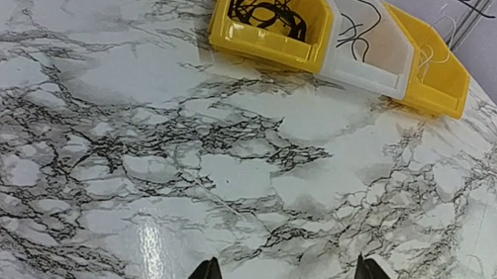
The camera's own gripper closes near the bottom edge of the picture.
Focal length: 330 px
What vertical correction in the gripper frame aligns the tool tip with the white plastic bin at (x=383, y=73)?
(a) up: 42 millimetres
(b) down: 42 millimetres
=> b
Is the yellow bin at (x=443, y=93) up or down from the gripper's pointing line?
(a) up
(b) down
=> b
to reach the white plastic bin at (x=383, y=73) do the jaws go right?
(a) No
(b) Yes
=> b
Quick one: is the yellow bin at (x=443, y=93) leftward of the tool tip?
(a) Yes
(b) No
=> b
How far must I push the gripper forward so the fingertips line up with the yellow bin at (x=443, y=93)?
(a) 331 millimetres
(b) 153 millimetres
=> a
